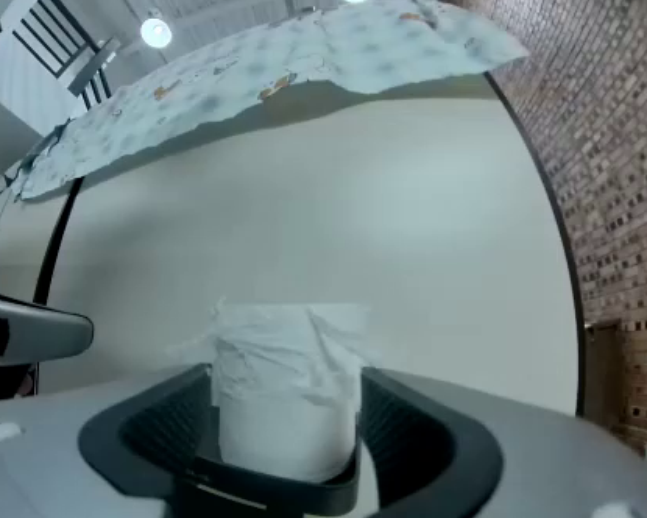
Compute the depth of point (92, 270) in camera coordinates. Use cm. Roughly is fine. Spell it out. -> twenty-nine centimetres
Report the point-to-point distance between point (94, 319) and point (474, 239). Use cm. Roughly is fine. Spell it out. -> fifty-two centimetres
Check the photo: how much farther is point (298, 97) than point (474, 239)? Use cm. Roughly is fine. Spell it out. -> eight centimetres
Depth of point (166, 192) from the viewer? Use cm. Roughly is fine. Spell it out. -> thirty centimetres
Is point (114, 64) further away from the camera than point (413, 230)? -> yes
Tell me how far into the scene point (94, 319) sits, measured from the camera. Use cm. Roughly is fine. Spell it out. -> twenty-six centimetres
